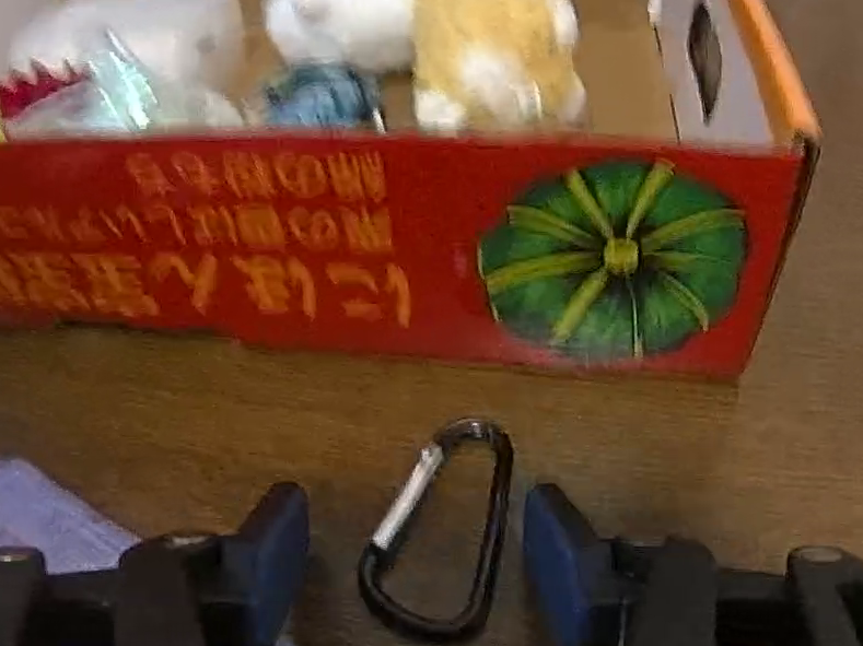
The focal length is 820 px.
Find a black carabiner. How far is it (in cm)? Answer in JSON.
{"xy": [382, 550], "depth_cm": 16.7}
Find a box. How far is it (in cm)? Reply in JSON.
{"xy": [631, 244], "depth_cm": 16.7}
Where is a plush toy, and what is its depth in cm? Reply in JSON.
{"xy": [498, 26], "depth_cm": 24.9}
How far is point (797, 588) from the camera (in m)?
0.080
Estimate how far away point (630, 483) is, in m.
0.179
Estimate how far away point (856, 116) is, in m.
0.297
